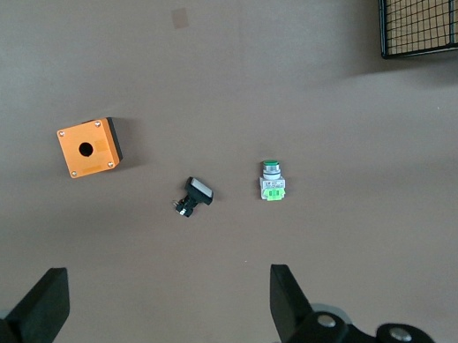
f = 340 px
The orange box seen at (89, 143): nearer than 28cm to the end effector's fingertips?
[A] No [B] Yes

A

